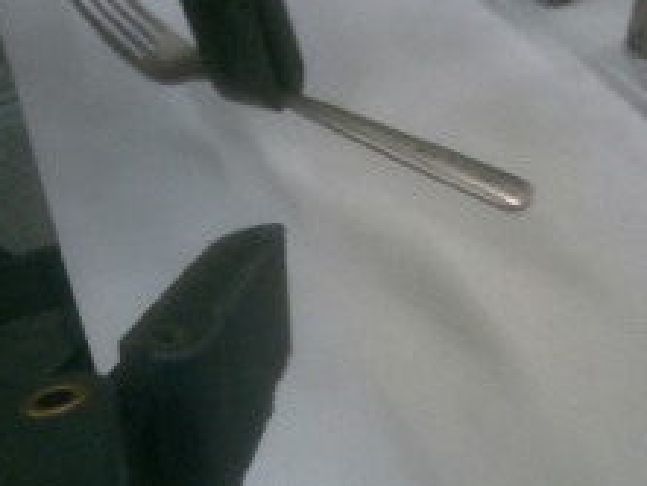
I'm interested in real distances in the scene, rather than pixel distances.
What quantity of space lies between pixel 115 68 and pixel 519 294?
209 mm

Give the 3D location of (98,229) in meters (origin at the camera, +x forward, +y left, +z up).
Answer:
(0.250, 0.081, 0.005)

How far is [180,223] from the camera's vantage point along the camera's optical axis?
0.810 feet

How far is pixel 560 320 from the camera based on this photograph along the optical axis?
0.20m

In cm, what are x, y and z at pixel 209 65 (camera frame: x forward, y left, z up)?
(21.3, 3.6, 5.8)

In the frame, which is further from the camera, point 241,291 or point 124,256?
point 124,256

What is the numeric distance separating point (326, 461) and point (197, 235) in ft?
0.32

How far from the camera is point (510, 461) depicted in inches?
7.08

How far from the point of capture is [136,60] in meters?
0.25

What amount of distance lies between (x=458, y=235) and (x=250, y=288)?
15.5 centimetres

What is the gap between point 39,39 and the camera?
32.3cm

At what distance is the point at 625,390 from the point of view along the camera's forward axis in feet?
0.61

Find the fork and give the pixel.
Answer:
(390, 141)

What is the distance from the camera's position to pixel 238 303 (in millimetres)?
81

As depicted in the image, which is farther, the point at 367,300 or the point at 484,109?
the point at 484,109

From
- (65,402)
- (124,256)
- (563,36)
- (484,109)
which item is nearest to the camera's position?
(65,402)

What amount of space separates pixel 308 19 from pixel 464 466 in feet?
0.73

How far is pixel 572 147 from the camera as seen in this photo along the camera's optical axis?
245mm
